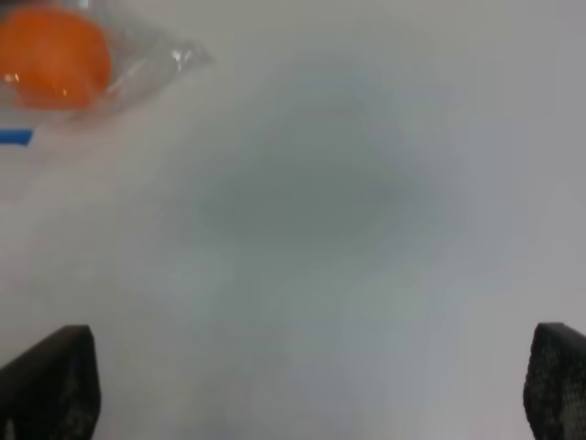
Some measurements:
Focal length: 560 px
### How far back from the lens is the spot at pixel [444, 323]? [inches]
15 inches

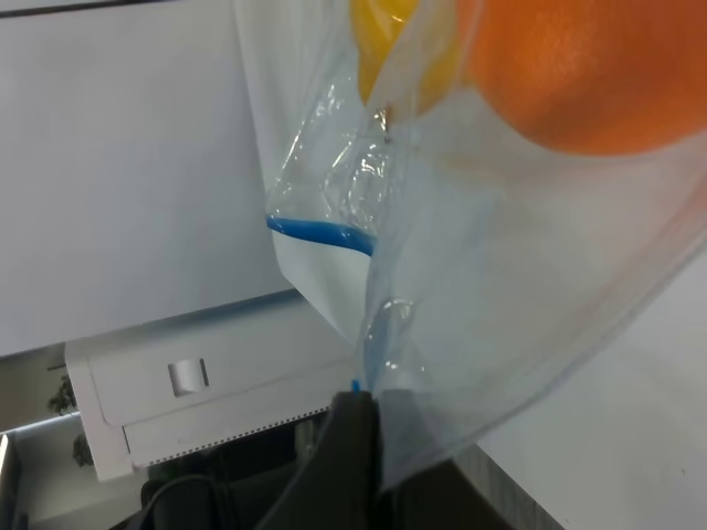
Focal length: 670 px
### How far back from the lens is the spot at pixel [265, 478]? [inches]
23 inches

